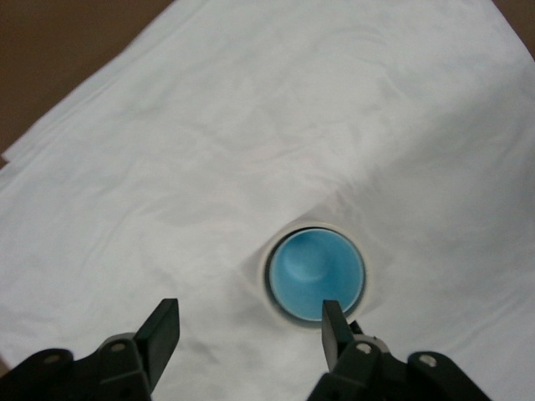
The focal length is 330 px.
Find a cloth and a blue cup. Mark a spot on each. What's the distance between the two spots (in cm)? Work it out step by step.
Cloth: pixel (376, 119), depth ≈ 33.6 cm
Blue cup: pixel (314, 266), depth ≈ 34.1 cm
Difference in the image plane ≈ 16.7 cm
Depth difference = 34.1 − 33.6 = 0.5 cm
Total distance = √(difference in the image plane² + depth difference²) = √(16.7² + 0.5²) = 16.7 cm
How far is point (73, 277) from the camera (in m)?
0.353
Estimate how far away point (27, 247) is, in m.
0.350
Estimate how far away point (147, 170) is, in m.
0.343
